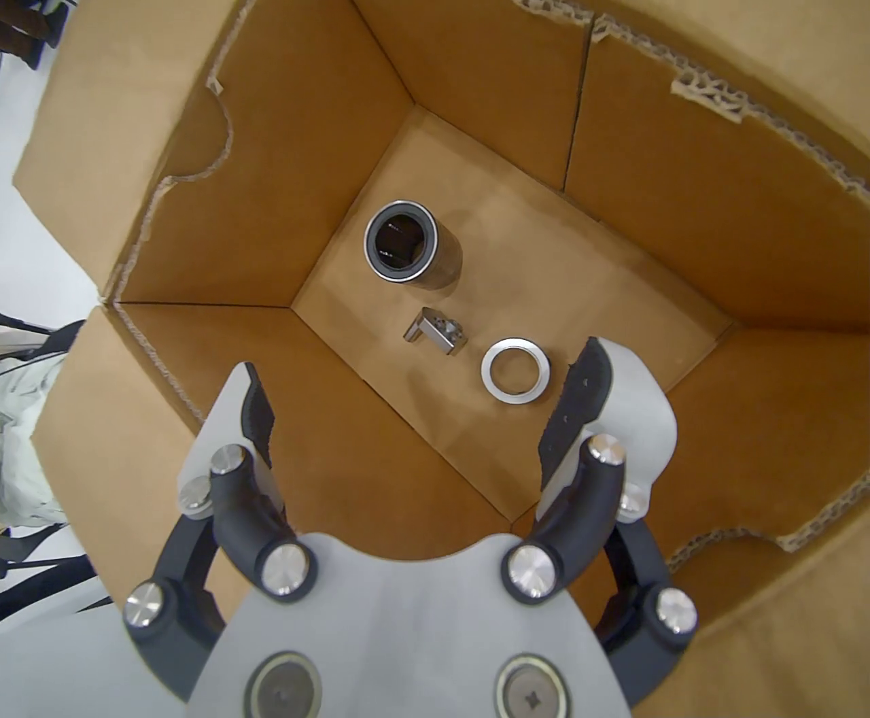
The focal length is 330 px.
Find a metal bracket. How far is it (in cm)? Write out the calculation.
Location: (430, 322)
Endpoints: (413, 320), (459, 347)
Apparent size = sqrt((459 - 413)**2 + (347 - 320)**2) = 53 px
True size ~ 4.2 cm
Depth = focal length * true size / apparent size = 330 * 4.2 / 53 = 26.2 cm
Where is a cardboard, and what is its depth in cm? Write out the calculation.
Location: (545, 275)
Endpoints: (412, 426), (578, 210)
Apparent size = sqrt((578 - 412)**2 + (426 - 210)**2) = 272 px
True size ~ 21.7 cm
Depth = focal length * true size / apparent size = 330 * 21.7 / 272 = 26.3 cm
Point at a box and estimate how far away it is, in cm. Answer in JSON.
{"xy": [648, 175], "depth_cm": 14.4}
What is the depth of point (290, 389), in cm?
23.0
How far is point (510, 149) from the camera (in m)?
0.23
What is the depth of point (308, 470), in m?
0.18
